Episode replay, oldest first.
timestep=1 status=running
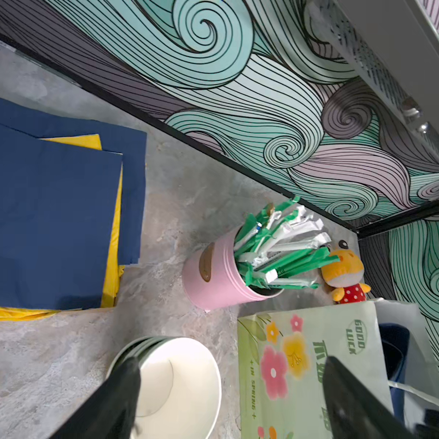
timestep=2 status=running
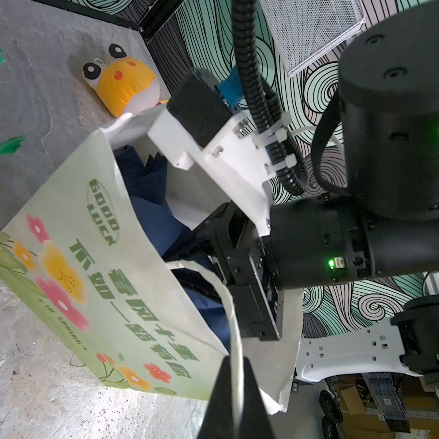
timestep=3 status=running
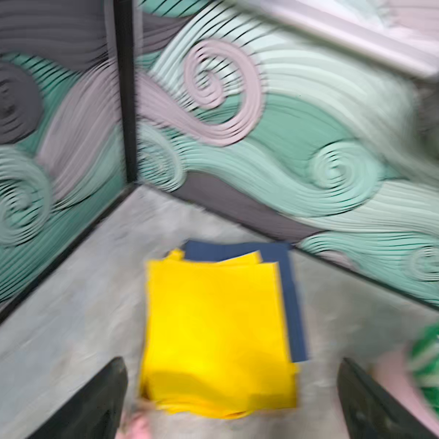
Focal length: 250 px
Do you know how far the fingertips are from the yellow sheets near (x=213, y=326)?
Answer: 11.4 inches
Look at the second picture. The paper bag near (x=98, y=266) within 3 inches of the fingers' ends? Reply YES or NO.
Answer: NO
